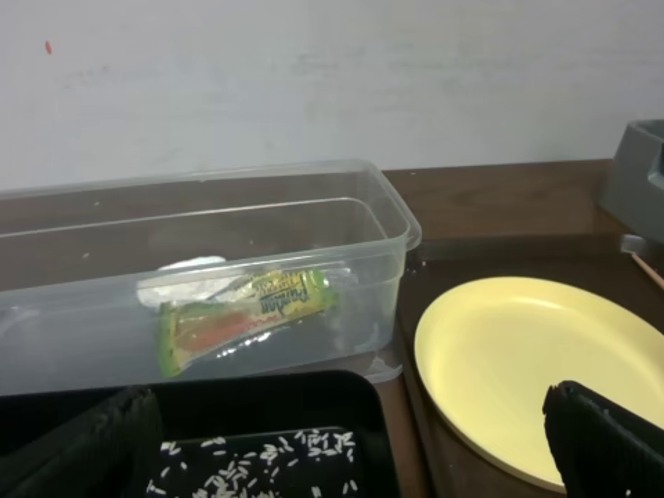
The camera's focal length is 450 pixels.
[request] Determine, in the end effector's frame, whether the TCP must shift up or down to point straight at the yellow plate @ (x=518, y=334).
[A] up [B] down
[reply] [B] down
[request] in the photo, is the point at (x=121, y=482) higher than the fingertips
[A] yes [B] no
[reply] [B] no
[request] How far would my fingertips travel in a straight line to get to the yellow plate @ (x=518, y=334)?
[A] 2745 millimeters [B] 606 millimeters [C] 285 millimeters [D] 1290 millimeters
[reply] [C] 285 millimeters
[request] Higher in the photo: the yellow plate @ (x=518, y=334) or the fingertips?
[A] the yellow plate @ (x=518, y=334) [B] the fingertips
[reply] [A] the yellow plate @ (x=518, y=334)
